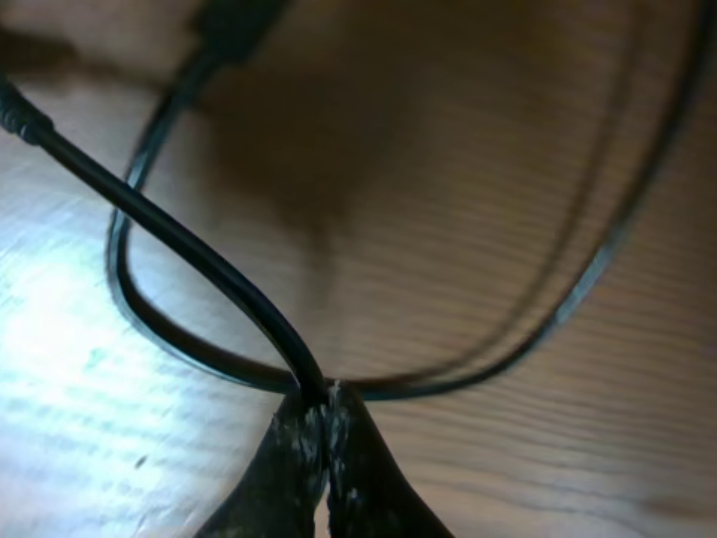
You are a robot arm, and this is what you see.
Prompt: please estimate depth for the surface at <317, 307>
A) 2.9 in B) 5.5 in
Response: B

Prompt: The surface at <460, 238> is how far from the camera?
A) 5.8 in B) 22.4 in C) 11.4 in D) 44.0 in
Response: A

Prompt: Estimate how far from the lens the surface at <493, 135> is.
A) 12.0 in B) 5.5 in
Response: B

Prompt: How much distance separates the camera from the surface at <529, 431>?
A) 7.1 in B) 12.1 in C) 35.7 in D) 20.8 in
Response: A

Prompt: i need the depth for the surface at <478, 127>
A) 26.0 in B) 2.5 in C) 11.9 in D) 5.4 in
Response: D

